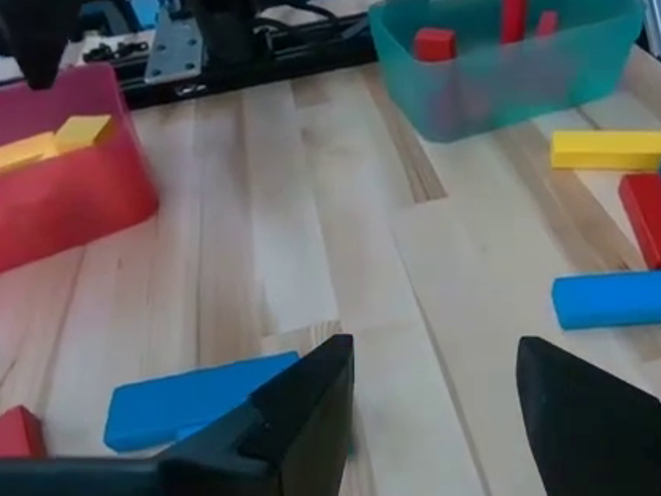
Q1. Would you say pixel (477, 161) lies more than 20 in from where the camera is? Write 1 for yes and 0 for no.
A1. 0

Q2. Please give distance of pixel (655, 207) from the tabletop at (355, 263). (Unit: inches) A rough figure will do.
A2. 7 in

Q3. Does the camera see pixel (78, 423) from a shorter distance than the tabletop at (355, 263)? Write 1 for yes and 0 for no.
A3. 1

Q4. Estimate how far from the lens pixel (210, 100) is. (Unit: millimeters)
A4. 487 mm

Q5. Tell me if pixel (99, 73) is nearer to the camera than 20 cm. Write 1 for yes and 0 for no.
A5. 0

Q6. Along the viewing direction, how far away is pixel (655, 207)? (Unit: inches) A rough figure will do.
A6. 11 in

